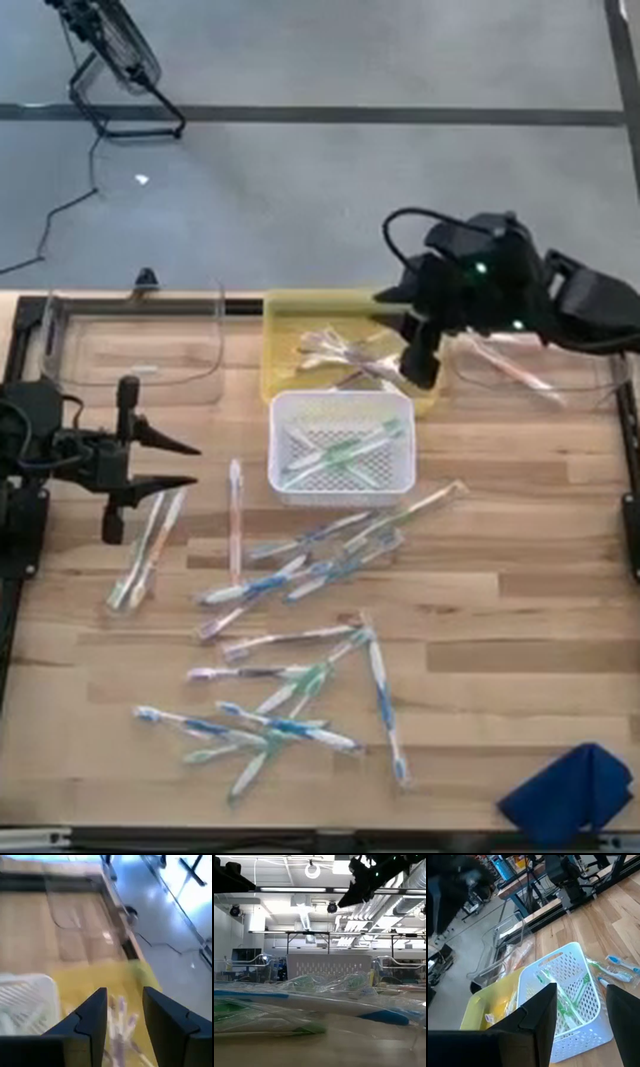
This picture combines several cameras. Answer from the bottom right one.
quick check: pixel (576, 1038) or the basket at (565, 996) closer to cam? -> pixel (576, 1038)
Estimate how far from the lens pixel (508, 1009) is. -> 488 millimeters
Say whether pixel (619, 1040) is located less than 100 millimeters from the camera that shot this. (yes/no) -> yes
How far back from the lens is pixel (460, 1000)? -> 2794 millimeters
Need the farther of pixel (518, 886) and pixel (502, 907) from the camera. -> pixel (502, 907)
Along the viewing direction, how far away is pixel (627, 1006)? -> 72 millimeters
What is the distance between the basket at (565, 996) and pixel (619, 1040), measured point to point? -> 275 millimeters
